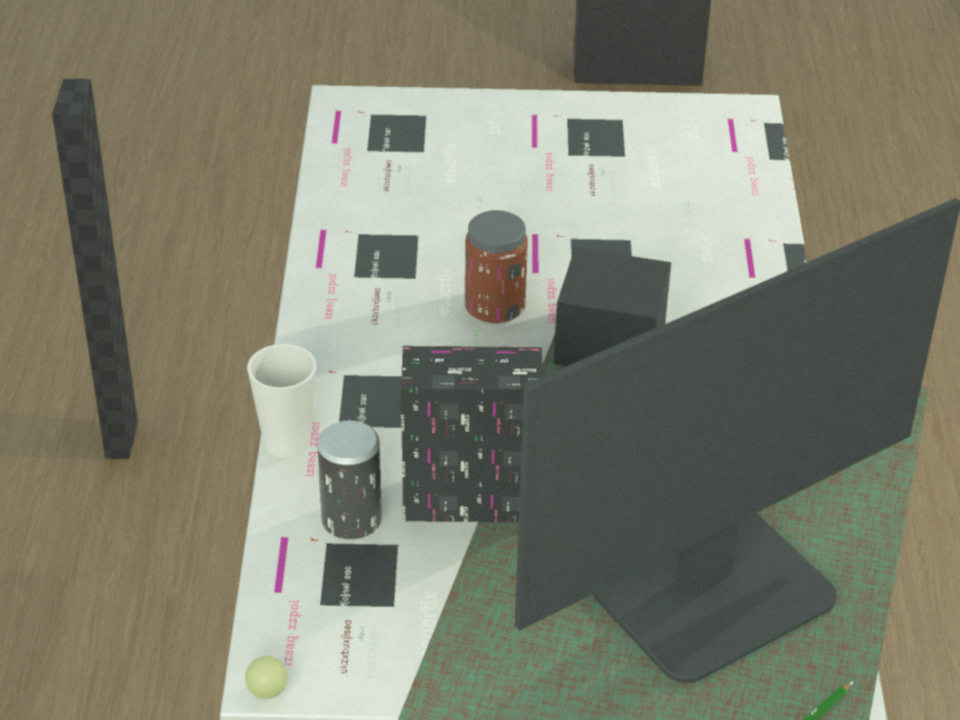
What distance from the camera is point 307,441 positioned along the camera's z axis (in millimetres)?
2222

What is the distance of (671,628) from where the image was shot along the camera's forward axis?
79.71 inches

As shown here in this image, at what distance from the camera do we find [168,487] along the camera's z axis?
11.326 feet

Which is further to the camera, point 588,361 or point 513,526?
point 513,526

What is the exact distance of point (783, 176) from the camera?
103.98 inches

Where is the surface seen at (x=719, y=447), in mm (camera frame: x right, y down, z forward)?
(232, 85, 1910)

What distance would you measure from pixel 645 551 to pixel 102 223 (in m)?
1.54

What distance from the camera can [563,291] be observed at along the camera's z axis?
7.541ft

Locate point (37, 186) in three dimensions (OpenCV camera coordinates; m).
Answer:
(-0.924, -0.362, 4.113)

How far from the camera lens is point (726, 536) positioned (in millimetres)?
2032

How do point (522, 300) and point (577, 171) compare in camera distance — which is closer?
point (522, 300)

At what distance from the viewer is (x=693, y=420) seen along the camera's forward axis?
6.096 ft

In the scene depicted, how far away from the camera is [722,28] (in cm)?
462.0

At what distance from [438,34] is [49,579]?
182.5cm

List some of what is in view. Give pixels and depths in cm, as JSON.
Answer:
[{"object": "monitor", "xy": [723, 448], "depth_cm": 191.5}]

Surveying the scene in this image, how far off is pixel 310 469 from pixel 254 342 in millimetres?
1567

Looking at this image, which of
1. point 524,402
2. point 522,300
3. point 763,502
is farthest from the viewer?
point 522,300

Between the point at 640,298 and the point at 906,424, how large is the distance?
1.186 feet
